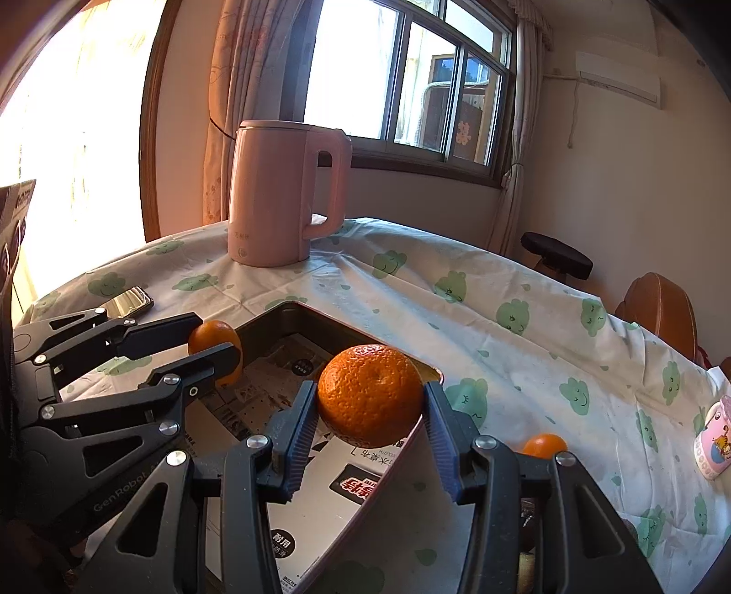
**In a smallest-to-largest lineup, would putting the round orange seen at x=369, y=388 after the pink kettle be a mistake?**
yes

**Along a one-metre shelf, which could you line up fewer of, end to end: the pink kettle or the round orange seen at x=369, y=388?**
the pink kettle

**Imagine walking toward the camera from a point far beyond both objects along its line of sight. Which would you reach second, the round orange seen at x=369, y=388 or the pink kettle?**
the round orange

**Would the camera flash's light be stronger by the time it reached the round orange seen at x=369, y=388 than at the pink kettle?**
yes

